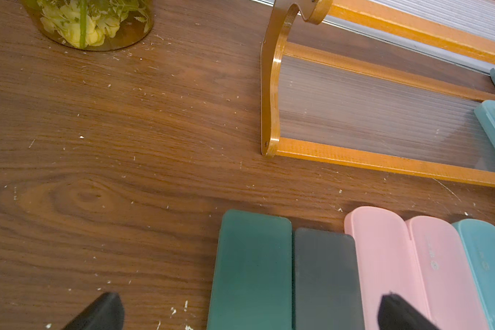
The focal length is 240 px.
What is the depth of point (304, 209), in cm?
28.8
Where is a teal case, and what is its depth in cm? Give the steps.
Position in the image: (249, 322)
Endpoints: (212, 284), (292, 284)
Span in pixels = 292 - 212 = 80 px
Actual span: about 7.3 cm
Distance from the camera = focal length * actual span / span in pixels = 240 * 7.3 / 80 = 21.9 cm
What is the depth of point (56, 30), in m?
0.289
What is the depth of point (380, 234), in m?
0.277
